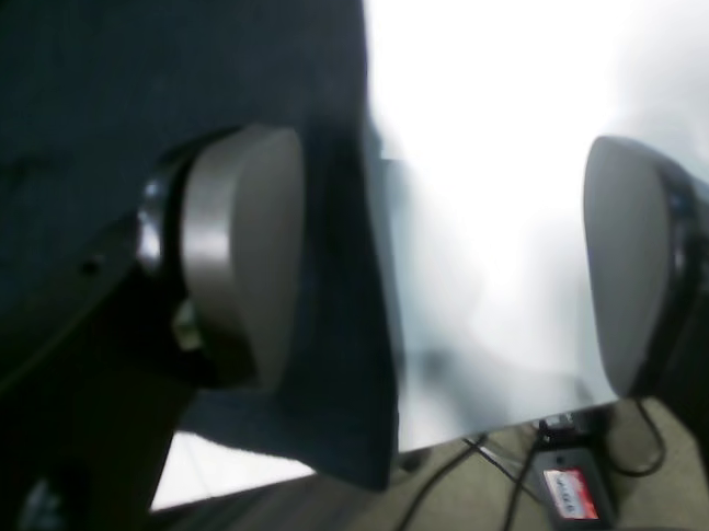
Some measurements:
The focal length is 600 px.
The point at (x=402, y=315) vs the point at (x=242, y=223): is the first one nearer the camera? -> No
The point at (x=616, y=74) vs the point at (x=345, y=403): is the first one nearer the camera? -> Yes
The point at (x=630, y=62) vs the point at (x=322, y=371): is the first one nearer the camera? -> Yes
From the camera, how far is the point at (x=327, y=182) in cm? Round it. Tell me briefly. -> Around 14 cm.
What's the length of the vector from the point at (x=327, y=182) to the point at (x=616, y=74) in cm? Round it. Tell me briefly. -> Close to 7 cm.
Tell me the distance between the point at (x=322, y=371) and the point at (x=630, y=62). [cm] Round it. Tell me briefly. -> My estimate is 9 cm.
